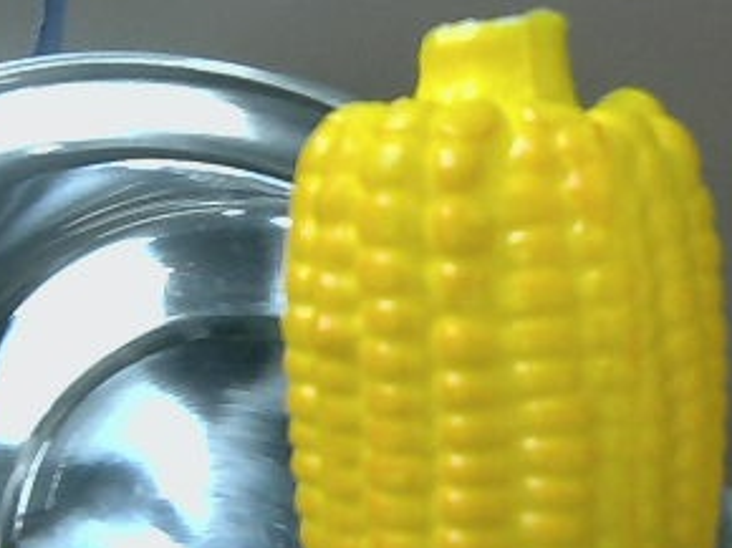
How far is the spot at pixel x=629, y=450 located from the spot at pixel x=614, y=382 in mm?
7
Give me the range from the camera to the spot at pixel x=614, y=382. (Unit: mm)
116
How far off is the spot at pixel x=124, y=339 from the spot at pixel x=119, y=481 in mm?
40
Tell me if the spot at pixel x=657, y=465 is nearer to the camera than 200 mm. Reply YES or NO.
YES
